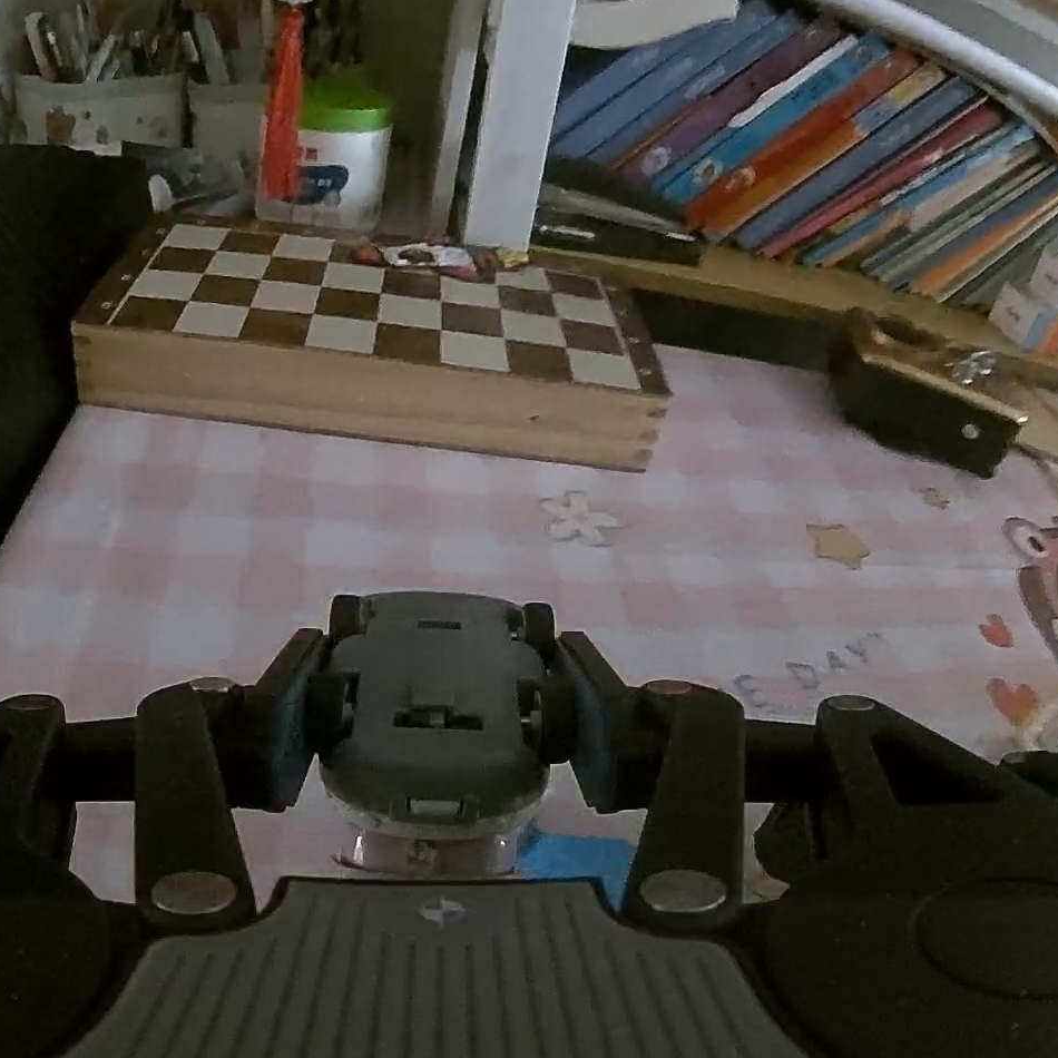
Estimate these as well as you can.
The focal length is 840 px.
Question: how long is the thing, the chessboard
In cm, please. Roughly is fine.
Answer: About 29 centimetres

Question: which one is more distant the cardboard box at 1039,327 or the chessboard
Answer: The cardboard box

